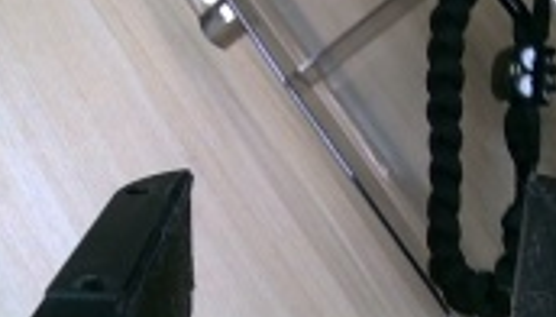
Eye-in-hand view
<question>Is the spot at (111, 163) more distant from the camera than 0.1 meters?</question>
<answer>yep</answer>
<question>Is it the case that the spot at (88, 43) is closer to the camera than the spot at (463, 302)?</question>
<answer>nope</answer>
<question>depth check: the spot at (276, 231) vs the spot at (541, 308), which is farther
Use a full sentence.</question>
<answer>Measured from the camera, the farther of the spot at (276, 231) and the spot at (541, 308) is the spot at (276, 231).</answer>
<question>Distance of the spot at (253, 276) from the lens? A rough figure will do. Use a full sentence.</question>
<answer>The image puts the spot at (253, 276) at a depth of 0.20 meters.</answer>
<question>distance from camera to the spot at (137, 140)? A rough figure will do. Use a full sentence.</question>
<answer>Seen from the camera, the spot at (137, 140) lies at a depth of 0.21 meters.</answer>
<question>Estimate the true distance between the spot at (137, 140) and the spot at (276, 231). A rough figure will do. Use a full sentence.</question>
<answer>The direct distance between the spot at (137, 140) and the spot at (276, 231) works out to 0.05 meters.</answer>
